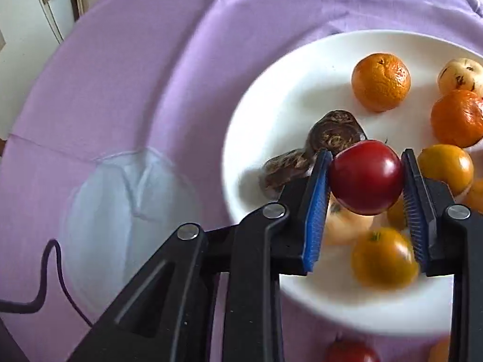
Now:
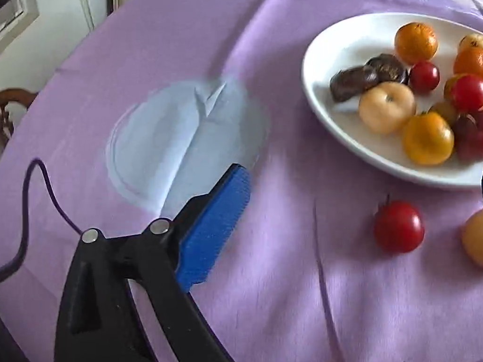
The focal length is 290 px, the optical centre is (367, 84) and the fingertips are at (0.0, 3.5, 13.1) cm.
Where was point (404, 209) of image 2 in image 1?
[355, 352]
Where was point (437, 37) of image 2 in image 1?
[408, 71]
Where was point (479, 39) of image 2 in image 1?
[467, 69]
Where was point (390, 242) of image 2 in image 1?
out of view
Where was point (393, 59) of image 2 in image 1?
[346, 121]
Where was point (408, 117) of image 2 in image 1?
[359, 233]
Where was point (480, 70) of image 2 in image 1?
[467, 125]
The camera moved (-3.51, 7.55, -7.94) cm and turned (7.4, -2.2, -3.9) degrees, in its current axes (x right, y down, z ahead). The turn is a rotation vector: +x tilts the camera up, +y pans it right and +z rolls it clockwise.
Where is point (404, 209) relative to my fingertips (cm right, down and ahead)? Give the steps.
In image 1: (355, 352)
Lens distortion: too large to triangulate
Depth ≈ 16.2 cm
Right of the camera ≈ 2.2 cm
Down from the camera ≈ 7.5 cm
From the fingertips = (right, down, depth) - fingertips = (2.2, 7.5, 16.2) - (0.0, 3.5, 13.1) = (2.2, 4.0, 3.1) cm
Would the fingertips close on that exact spot? no
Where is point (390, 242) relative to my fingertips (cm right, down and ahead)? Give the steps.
In image 1: out of view, so can't triangulate
Depth ≈ 15.3 cm
Right of the camera ≈ 1.4 cm
Down from the camera ≈ 9.3 cm
From the fingertips = (right, down, depth) - fingertips = (1.4, 9.3, 15.3) - (0.0, 3.5, 13.1) = (1.4, 5.8, 2.2) cm
Would the fingertips close on that exact spot? no
